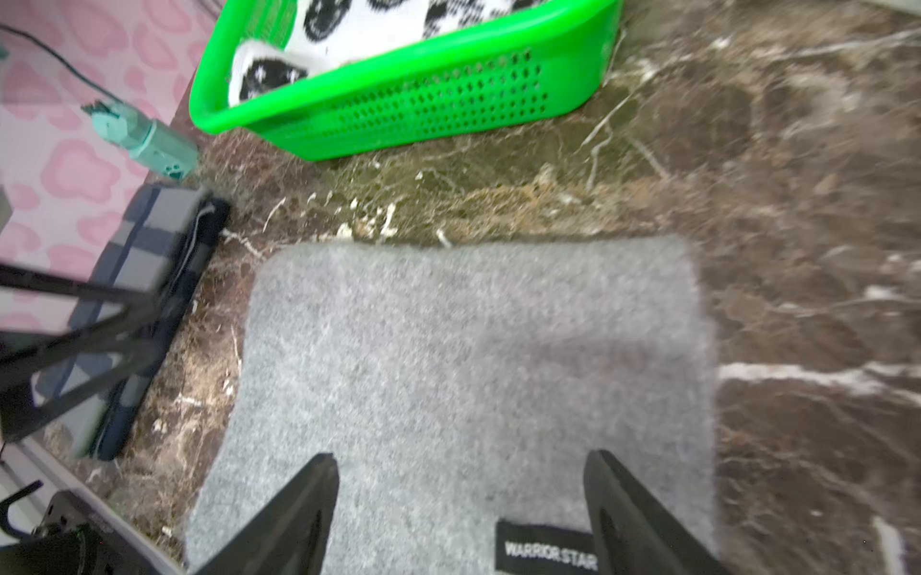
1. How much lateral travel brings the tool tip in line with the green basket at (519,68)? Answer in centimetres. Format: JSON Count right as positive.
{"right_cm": 3.6}
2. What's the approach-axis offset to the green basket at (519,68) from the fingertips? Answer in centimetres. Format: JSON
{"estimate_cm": 16.5}
